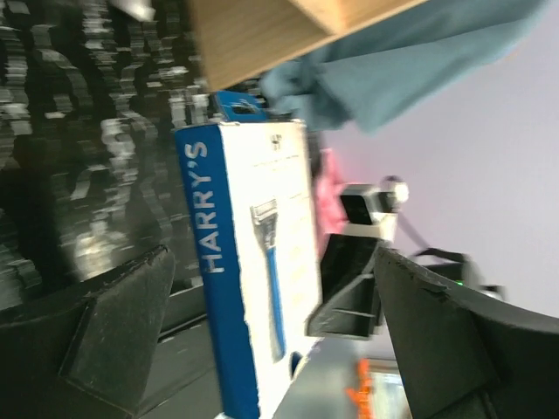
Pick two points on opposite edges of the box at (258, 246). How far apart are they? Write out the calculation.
True size ~ 20.1 cm
Edge pixels: (235, 103), (283, 394)
Size in the image = sqrt((283 - 235)**2 + (394 - 103)**2) = 295 px
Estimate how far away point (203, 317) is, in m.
0.429
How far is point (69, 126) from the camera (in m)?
0.318
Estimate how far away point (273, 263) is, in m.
0.225
